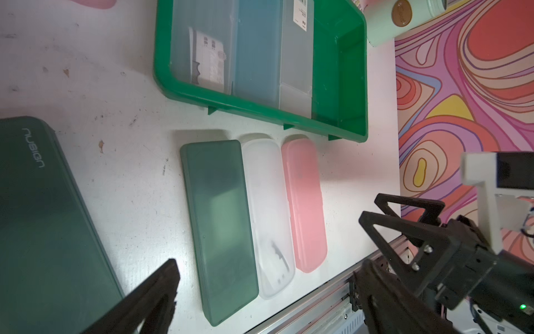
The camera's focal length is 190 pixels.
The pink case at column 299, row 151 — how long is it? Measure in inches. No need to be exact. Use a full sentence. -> The longest visible dimension of the pink case at column 299, row 151 is 8 inches.
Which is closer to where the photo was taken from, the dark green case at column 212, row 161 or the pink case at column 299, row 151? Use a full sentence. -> Of the dark green case at column 212, row 161 and the pink case at column 299, row 151, the one in front from the camera's view is the dark green case.
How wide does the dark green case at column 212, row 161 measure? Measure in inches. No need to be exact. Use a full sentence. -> To fit around the dark green case at column 212, row 161, the fingers should spread 3 inches.
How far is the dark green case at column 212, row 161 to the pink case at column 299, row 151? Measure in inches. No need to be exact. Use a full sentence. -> The 3D distance between the dark green case at column 212, row 161 and the pink case at column 299, row 151 comes to 6 inches.
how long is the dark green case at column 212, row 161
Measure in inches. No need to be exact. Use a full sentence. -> In real life, the dark green case at column 212, row 161 is about 8 inches long.
